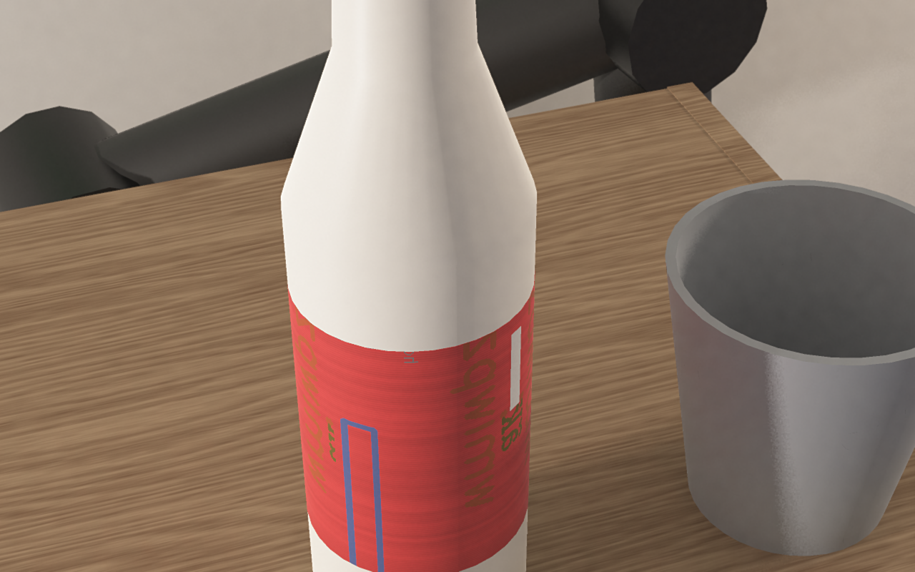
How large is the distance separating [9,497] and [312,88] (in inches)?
12.35

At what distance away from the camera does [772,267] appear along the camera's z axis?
487 mm

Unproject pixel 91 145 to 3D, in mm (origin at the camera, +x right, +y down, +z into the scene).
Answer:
(-177, -68, 773)

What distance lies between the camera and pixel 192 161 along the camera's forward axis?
755 mm

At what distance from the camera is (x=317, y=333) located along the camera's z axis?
0.373 meters

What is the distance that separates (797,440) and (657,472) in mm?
74

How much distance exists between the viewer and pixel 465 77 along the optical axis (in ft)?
1.127

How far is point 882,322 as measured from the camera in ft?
1.579

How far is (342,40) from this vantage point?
340mm

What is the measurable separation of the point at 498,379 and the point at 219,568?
5.18 inches

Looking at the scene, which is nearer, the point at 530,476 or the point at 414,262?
the point at 414,262

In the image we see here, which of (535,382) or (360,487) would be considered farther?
(535,382)

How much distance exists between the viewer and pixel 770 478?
446 millimetres

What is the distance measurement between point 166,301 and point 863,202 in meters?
0.246

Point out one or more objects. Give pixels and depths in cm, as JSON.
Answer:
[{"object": "cup", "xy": [781, 410], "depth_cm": 42.5}]

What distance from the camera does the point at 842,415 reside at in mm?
422

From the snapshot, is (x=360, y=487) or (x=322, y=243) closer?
(x=322, y=243)

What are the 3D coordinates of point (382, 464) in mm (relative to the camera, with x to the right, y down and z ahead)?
(-18, 43, 386)
